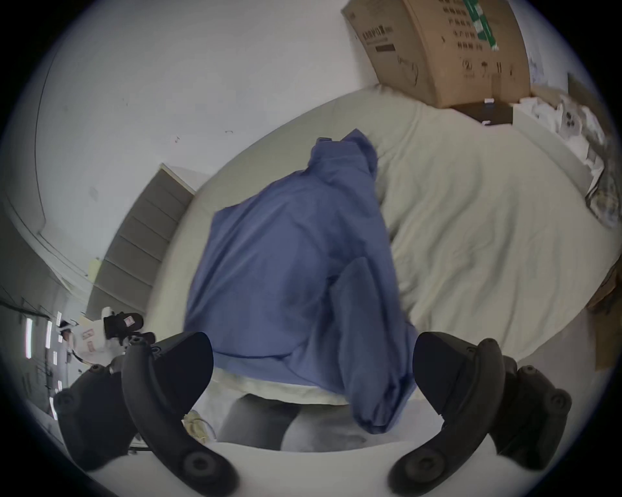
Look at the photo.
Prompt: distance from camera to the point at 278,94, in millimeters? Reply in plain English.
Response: Along the camera's viewing axis, the point at 278,94 is 776mm out.

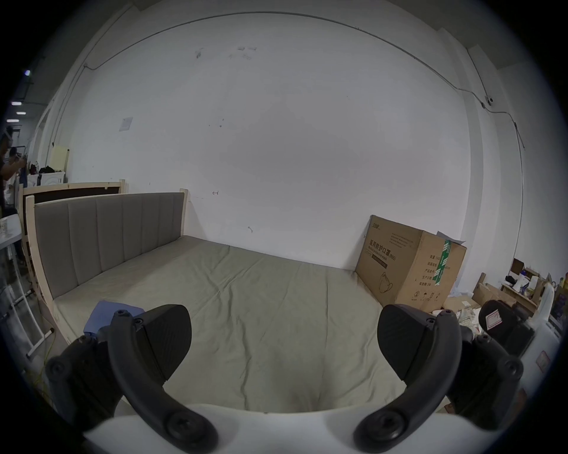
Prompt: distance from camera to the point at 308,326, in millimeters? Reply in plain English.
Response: Along the camera's viewing axis, the point at 308,326 is 591mm out.

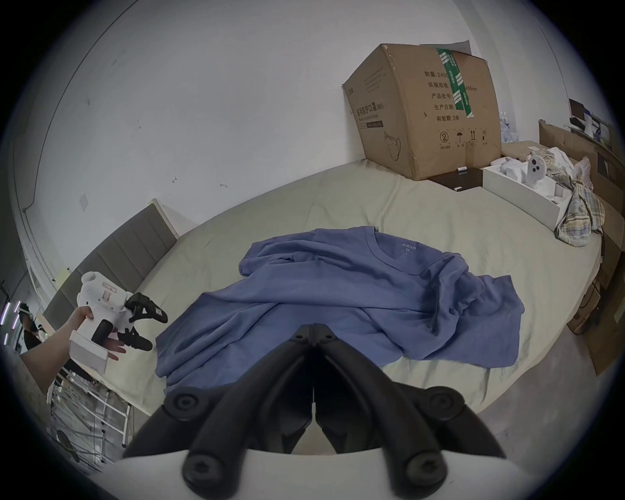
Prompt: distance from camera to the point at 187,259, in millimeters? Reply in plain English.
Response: Along the camera's viewing axis, the point at 187,259 is 693mm out.

